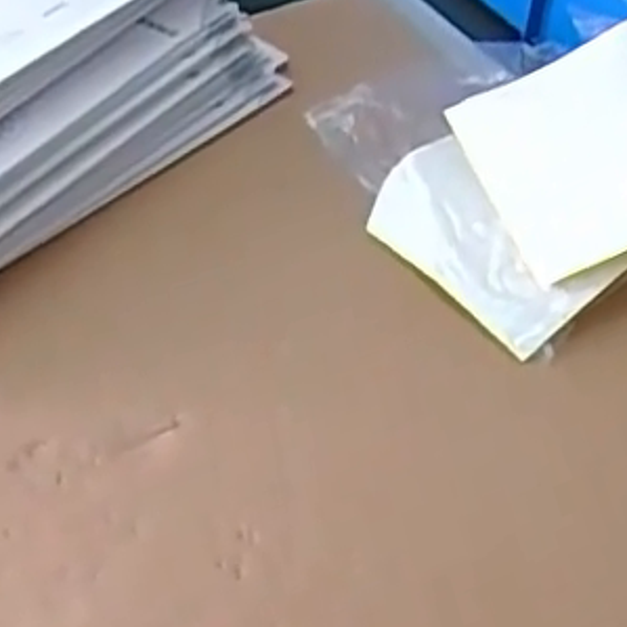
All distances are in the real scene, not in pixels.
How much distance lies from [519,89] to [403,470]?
0.698ft

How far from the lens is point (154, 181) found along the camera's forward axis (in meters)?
0.58

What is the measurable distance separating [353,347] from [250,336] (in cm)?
4.5

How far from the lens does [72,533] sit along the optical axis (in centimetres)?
45.0

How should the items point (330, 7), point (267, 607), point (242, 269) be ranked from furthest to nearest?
point (330, 7), point (242, 269), point (267, 607)

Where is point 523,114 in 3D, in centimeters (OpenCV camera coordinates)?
(10.0, -9.5, 57.3)

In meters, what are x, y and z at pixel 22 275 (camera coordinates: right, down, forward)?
(-0.130, -0.017, 0.540)

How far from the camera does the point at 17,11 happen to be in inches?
22.97

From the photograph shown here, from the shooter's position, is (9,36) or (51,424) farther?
(9,36)

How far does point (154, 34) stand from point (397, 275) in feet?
0.55

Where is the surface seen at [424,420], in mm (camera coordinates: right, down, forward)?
(46, 44, 494)

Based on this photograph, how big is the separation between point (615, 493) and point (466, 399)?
7.2cm

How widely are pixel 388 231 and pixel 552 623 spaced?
0.20 meters

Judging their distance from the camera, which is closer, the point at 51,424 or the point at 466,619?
the point at 466,619

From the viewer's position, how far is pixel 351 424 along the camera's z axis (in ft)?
1.60

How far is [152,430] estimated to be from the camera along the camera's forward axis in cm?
48.3

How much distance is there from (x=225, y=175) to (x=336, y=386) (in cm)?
14.1

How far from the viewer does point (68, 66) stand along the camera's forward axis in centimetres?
55.0

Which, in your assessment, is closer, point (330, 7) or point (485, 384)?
point (485, 384)

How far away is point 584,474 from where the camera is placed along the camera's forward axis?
0.48 m

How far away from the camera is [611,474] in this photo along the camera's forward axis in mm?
480

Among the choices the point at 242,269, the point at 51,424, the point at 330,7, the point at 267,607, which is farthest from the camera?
the point at 330,7

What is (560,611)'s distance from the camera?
1.444 feet
